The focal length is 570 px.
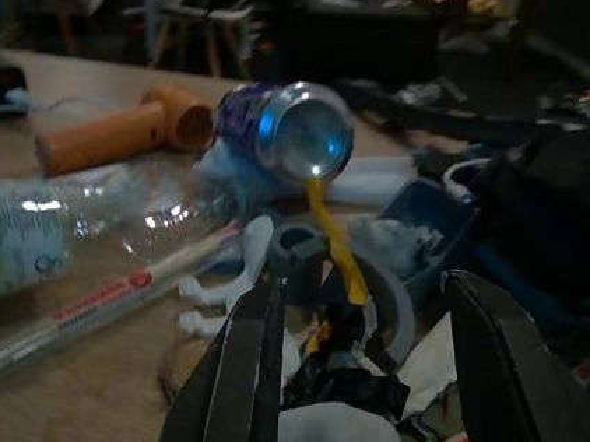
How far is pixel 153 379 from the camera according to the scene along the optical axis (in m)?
0.245

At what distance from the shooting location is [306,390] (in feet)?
0.707

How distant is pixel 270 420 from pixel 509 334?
0.120ft

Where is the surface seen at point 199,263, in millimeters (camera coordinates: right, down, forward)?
(-50, 22, 300)

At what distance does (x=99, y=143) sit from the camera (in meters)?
0.390

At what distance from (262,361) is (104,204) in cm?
23.3

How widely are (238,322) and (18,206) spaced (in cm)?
18.4

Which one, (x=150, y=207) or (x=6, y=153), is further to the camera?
(x=6, y=153)

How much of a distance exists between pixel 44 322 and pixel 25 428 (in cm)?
5.5

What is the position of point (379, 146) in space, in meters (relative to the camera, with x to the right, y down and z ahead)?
(0.070, -0.061, 0.465)

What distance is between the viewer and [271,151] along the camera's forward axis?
318 millimetres

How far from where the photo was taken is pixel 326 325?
236 millimetres

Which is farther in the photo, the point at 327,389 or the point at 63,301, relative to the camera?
the point at 63,301

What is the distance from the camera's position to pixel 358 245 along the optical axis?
0.877 feet

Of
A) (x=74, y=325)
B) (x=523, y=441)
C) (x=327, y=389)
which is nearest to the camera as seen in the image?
(x=523, y=441)

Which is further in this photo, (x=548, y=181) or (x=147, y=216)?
(x=147, y=216)

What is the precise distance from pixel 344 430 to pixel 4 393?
15.2cm

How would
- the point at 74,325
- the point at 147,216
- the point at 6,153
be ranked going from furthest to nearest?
the point at 6,153 → the point at 147,216 → the point at 74,325

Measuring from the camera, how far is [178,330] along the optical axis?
270 millimetres

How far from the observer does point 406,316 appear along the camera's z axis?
0.780 ft

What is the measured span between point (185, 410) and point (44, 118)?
451 millimetres

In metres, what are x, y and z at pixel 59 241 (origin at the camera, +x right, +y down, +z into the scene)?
(-0.099, 0.008, 0.244)

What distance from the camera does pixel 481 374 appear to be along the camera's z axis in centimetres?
8.6
